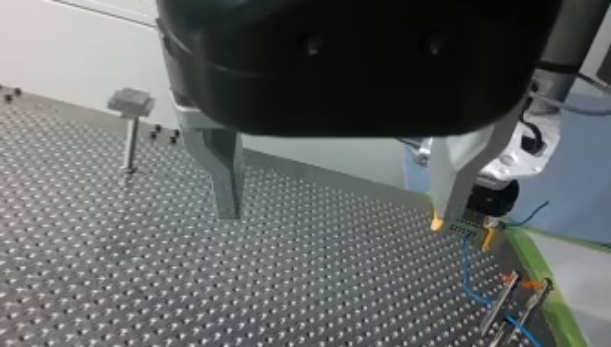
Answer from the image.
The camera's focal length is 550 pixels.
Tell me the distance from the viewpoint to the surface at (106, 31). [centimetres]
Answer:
It's about 124.5 centimetres away.
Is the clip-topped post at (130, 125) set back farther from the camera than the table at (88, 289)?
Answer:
yes
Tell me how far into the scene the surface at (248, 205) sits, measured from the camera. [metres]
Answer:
Maybe 0.727 metres.
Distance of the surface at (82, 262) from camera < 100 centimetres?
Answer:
yes
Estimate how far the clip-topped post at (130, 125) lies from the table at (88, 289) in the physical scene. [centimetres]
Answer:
~24.4 centimetres
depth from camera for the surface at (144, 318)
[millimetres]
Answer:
I'd say 502 millimetres.
